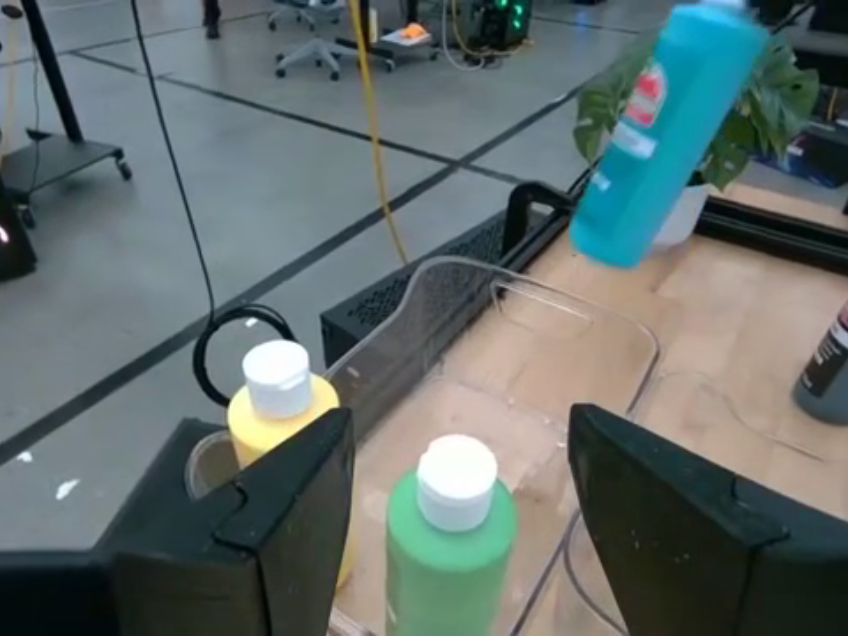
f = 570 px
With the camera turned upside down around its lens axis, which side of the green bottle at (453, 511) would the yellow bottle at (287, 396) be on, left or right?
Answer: right
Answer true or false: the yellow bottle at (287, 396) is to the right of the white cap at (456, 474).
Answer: false
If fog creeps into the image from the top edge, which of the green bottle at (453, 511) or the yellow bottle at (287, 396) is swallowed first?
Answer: the yellow bottle
